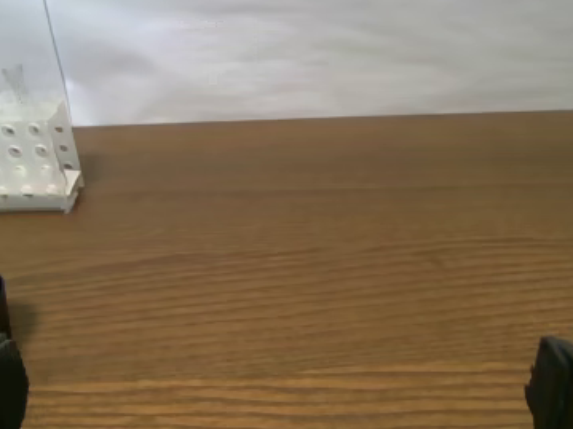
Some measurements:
- What is the depth value of the surface at (110, 137) (centimeters)? Tell me briefly.
- Roughly 58.7 cm.
- What is the depth value of the surface at (106, 240) (centimeters)? Tell me briefly.
- Roughly 42.2 cm.
- What is the depth value of the surface at (299, 254) (centimeters)? Tell me briefly.
- Roughly 40.4 cm.
